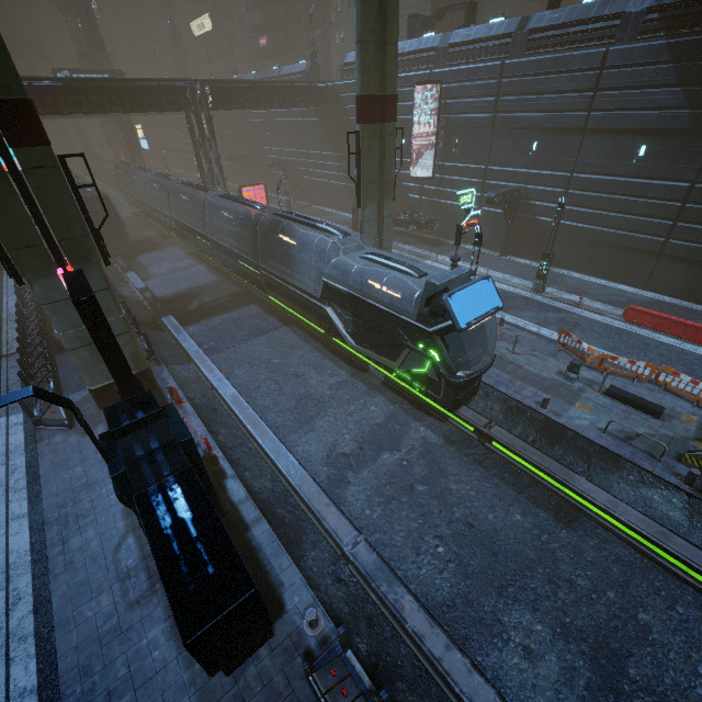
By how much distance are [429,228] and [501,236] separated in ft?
19.4

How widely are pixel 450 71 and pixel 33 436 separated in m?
32.4

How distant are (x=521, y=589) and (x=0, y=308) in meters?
31.2

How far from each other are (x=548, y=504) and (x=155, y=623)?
11.5 meters

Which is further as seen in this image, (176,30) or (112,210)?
(176,30)

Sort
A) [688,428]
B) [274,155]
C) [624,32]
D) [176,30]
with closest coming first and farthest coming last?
[688,428], [624,32], [274,155], [176,30]

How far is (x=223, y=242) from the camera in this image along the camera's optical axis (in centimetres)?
2495

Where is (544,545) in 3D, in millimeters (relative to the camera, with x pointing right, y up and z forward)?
(5692, -5725, 10320)

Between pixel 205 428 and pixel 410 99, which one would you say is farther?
pixel 410 99

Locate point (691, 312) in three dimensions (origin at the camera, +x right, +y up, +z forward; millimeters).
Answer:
(18481, 2113, 19047)

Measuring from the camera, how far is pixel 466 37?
24.1 metres

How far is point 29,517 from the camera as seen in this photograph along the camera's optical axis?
34.3 feet

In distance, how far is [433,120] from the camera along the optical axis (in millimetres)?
27594

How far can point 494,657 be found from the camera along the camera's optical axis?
8.27m

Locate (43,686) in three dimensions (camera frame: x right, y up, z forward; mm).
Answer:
(-6400, -6970, 7301)

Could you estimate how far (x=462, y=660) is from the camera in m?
7.68

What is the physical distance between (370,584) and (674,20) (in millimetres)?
27502

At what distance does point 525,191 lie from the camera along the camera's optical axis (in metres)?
24.4

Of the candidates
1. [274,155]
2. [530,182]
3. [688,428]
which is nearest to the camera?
[688,428]

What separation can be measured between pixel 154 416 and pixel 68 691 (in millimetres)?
5664

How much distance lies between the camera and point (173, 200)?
31.1 m

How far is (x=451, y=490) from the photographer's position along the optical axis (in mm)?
11898

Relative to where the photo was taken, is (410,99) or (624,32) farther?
(410,99)
